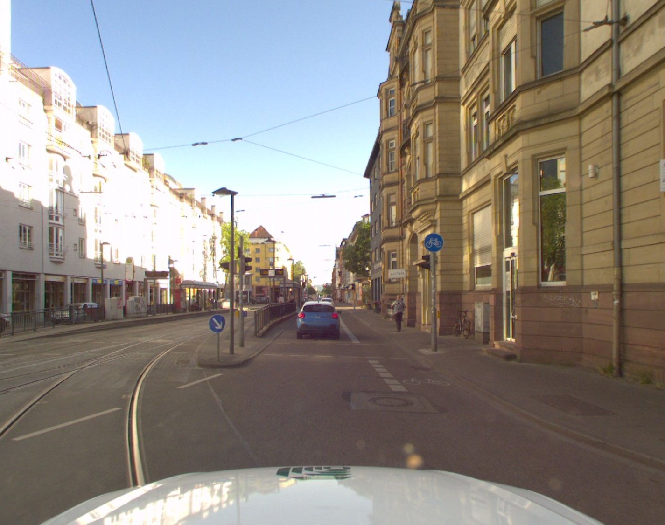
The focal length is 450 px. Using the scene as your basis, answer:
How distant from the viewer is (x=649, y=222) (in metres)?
8.34

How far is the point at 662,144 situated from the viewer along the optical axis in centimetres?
813

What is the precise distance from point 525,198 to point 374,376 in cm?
588

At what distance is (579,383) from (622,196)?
3902 mm

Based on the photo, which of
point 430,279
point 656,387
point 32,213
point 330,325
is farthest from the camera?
point 32,213

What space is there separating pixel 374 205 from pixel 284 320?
79.4 ft

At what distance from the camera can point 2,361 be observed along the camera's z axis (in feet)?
32.7

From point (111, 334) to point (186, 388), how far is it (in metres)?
14.9

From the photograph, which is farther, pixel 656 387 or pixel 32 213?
pixel 32 213

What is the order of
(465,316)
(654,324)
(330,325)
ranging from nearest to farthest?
1. (654,324)
2. (330,325)
3. (465,316)

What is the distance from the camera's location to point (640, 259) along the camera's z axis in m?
8.55

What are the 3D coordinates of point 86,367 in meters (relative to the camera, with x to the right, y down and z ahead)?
(-5.00, 2.10, 8.71)

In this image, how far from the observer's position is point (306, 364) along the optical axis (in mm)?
9481

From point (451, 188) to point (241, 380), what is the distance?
14.0 meters

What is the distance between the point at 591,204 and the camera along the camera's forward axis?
9912 mm

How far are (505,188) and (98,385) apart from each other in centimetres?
1085

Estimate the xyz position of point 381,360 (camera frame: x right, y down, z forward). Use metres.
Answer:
(1.13, 2.34, 10.80)

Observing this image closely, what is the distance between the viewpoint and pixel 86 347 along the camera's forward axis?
43.3ft

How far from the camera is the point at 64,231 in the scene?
112ft

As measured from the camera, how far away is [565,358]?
32.1ft

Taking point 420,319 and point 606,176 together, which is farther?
point 420,319

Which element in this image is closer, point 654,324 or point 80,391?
point 80,391

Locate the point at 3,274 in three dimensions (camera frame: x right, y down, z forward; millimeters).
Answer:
(-20759, 751, 27263)
